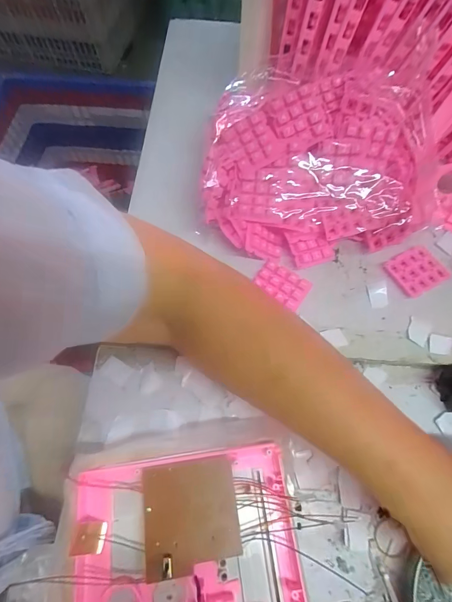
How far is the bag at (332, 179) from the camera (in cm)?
36.1
